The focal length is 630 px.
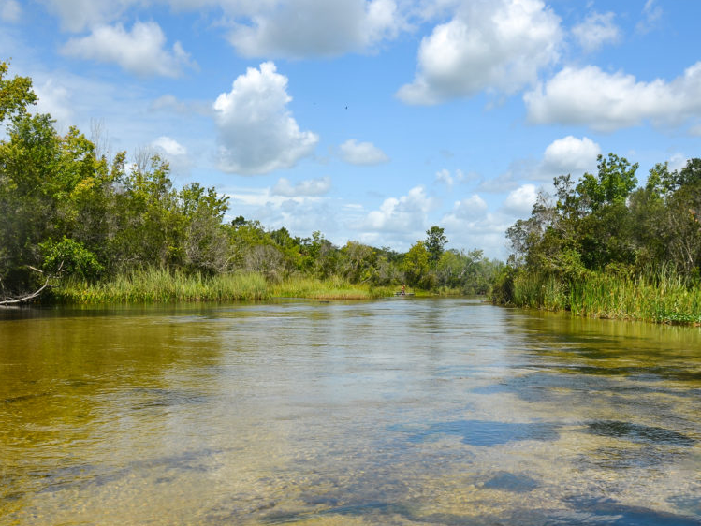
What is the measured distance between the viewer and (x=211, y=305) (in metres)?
28.0

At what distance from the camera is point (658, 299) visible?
1870 cm

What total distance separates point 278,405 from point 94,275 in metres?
25.1

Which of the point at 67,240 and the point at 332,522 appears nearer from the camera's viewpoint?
the point at 332,522

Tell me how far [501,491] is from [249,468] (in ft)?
5.01

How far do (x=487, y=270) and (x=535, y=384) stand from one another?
161ft

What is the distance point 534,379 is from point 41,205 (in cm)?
2266

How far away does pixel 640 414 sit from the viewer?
5703 millimetres

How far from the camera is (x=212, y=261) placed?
3477 cm

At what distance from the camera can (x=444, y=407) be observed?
19.2ft

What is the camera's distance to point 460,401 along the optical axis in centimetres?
620

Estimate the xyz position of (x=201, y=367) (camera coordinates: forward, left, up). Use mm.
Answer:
(8395, 1997, -1403)

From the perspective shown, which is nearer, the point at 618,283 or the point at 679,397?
the point at 679,397

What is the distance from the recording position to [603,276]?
2291cm

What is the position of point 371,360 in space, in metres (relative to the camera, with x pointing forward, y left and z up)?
(9.27, -0.30, -1.45)

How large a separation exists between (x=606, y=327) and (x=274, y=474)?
1553 centimetres

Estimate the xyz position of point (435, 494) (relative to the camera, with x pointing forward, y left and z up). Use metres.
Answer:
(3.42, -0.47, -1.27)

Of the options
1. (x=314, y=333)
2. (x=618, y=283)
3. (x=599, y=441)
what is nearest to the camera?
(x=599, y=441)

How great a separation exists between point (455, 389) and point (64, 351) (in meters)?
6.53

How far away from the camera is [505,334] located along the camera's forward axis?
14.2 m

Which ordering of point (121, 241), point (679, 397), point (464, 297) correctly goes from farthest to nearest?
point (464, 297) → point (121, 241) → point (679, 397)

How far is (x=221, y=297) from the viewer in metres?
33.0

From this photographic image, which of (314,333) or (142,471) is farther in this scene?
(314,333)
